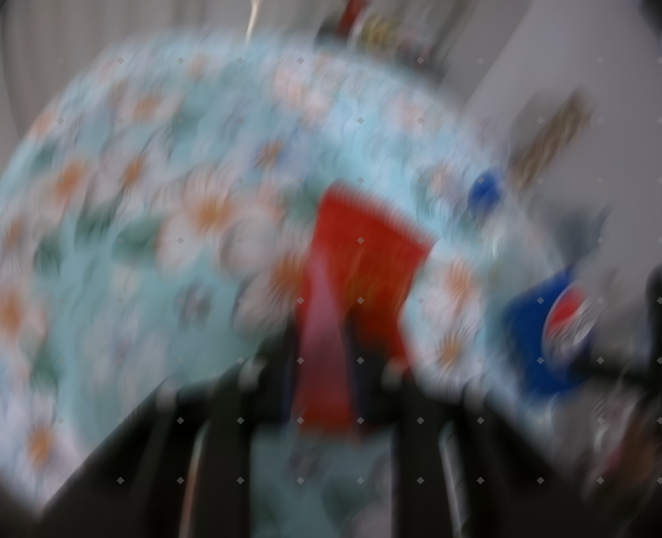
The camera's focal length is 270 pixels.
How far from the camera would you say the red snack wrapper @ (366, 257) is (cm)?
Roughly 12.1 cm from the viewpoint.
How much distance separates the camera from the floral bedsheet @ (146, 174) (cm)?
12.5 cm from the camera.
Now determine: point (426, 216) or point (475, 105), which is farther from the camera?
Point (475, 105), it's more distant.
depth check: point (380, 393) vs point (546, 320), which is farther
It would be point (546, 320).
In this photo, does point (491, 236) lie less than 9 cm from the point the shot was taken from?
No.
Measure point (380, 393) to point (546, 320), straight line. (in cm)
roughly 14.1 cm
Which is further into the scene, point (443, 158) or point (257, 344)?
Point (443, 158).
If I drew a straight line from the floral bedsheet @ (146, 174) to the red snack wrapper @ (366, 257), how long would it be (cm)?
It's about 13.3 cm.
